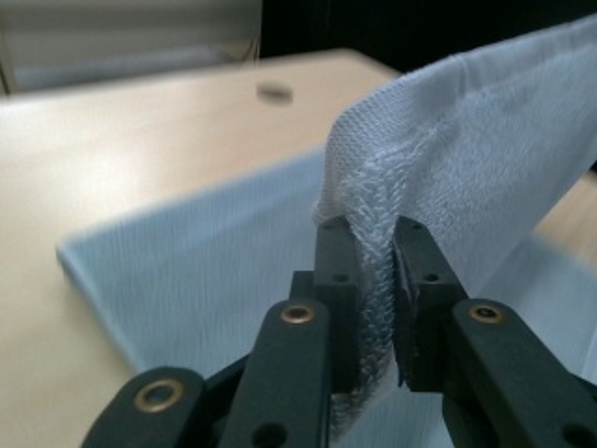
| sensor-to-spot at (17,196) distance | 31.6 cm |
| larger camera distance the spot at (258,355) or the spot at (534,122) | the spot at (534,122) |
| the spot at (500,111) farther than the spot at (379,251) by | 7.2 cm |
